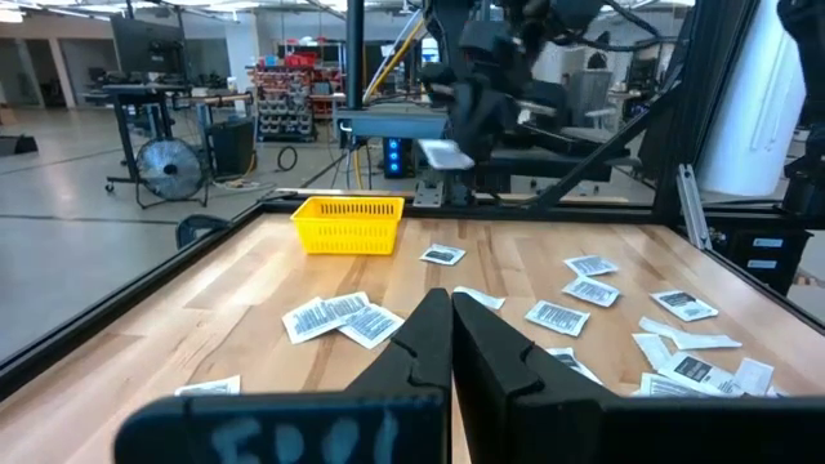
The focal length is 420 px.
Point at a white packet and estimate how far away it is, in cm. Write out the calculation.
Location: (548, 315)
Opposite edges: (530, 310), (582, 325)
Size in the image = √((582 − 530)² + (325 − 310)²) = 54 px
Real size ≈ 5.3 cm
Distance from the camera = focal length × real size ÷ size in the image = 420 × 5.3 ÷ 54 = 41.2 cm
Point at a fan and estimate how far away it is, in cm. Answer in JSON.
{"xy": [170, 163], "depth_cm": 282.1}
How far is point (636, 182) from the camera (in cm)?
79.3
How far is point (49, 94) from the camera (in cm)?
400.1
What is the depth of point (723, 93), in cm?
61.0
